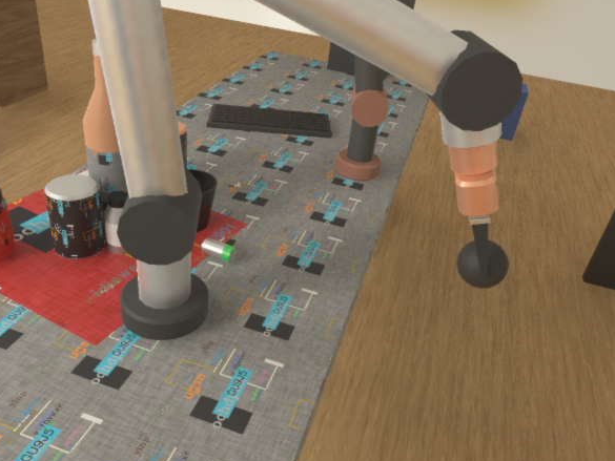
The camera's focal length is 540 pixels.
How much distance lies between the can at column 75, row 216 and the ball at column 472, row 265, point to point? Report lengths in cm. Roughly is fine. ~55 cm.
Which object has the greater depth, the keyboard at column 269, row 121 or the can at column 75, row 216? The keyboard.
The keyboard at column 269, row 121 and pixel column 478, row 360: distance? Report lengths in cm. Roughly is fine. ~101 cm.
